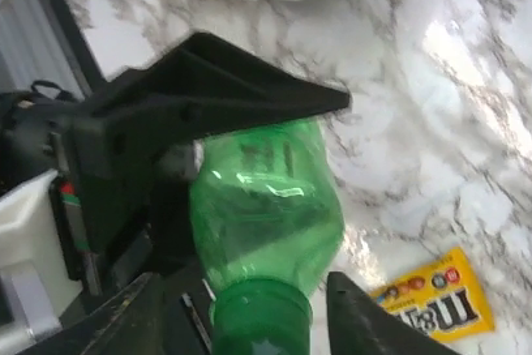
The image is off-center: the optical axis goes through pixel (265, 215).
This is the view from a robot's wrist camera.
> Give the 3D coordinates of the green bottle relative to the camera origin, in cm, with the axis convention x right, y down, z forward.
0.0, -0.1, 18.4
